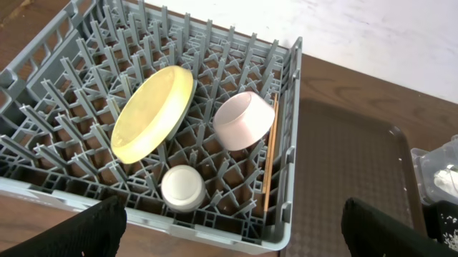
Measured from the fingertips, the cup is 10 inches away.
